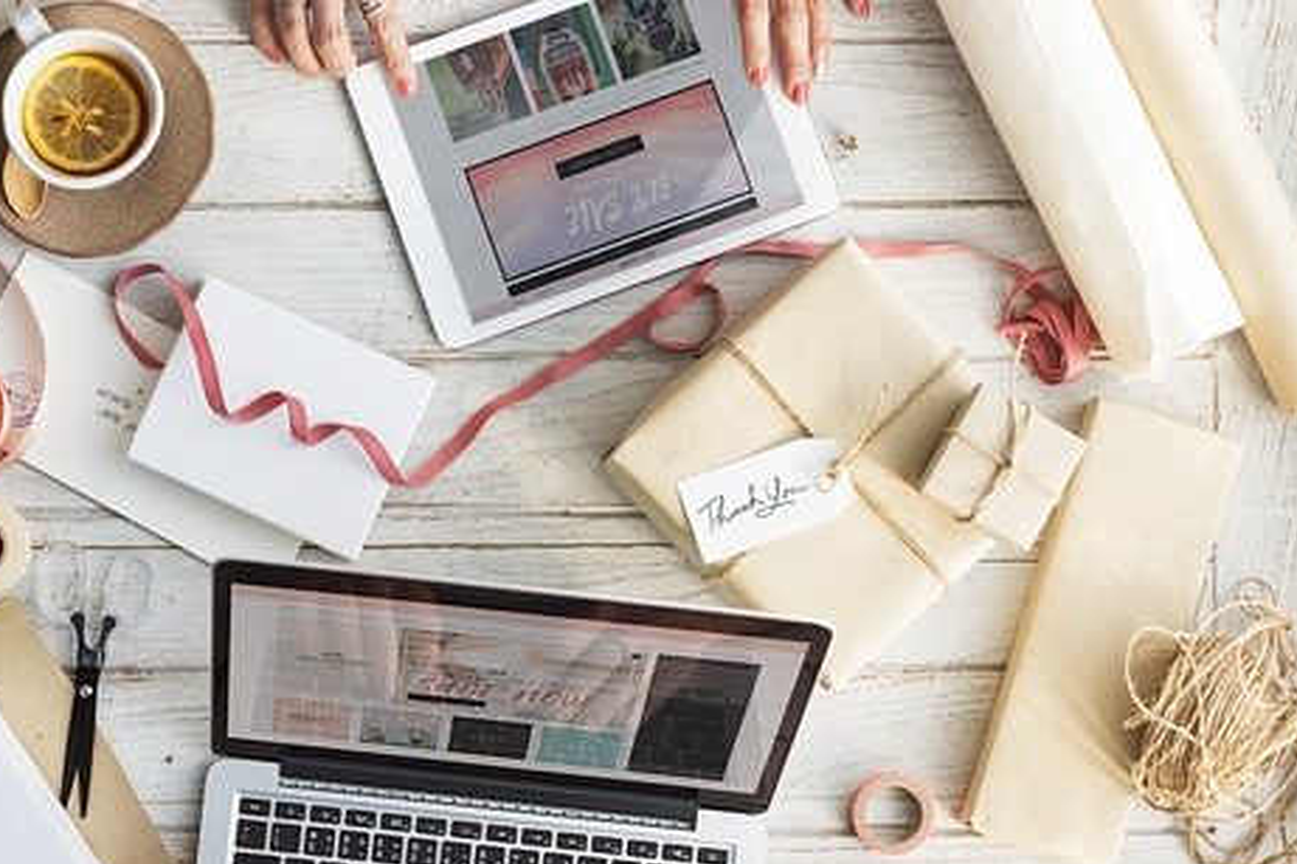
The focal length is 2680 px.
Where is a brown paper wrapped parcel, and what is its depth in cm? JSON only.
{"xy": [1090, 634], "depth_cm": 144.8}
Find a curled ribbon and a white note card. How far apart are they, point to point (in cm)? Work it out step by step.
Curled ribbon: pixel (1017, 325), depth: about 144.7 cm
White note card: pixel (111, 415), depth: about 144.6 cm
Offset across the image: about 49.1 cm
Depth offset = 144.7 - 144.6 = 0.1 cm
Total distance = sqrt(offset across the image^2 + depth offset^2) = sqrt(49.1^2 + 0.1^2) = 49.1 cm
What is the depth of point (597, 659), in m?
1.355
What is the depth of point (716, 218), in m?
1.444
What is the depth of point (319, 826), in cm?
142.4
